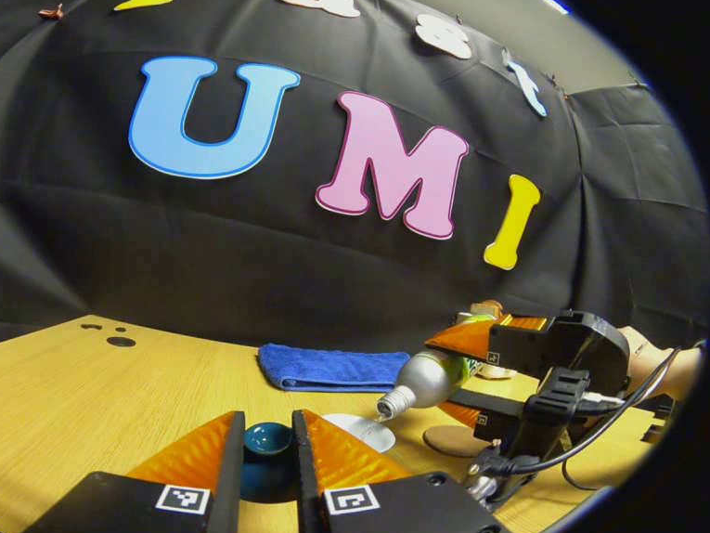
> Which object lies further away from the lens, point x=356, y=61 or point x=285, y=455?
Comparing how far point x=356, y=61 and point x=285, y=455 are from the camera, the farther is point x=356, y=61.
> In this picture, how far from the camera is the lid @ x=267, y=438? Roughly is fine.
Along the camera's viewing axis, the lid @ x=267, y=438 is 0.11 meters out.
> Point x=447, y=232 nearer to the lens than point x=307, y=248? Reply YES or NO.
NO
> Of point x=190, y=100 and point x=471, y=127, is the latter farther from the camera? Reply YES or NO.
YES
> Report the depth value at point x=315, y=261. Roughly is fine.
Point x=315, y=261 sits 0.60 meters from the camera.
> Judging from the image, how far is point x=356, y=61 from the lid @ x=267, y=438? Roughly is fine.
The straight-line distance between point x=356, y=61 and the lid @ x=267, y=438 is 0.83 meters.
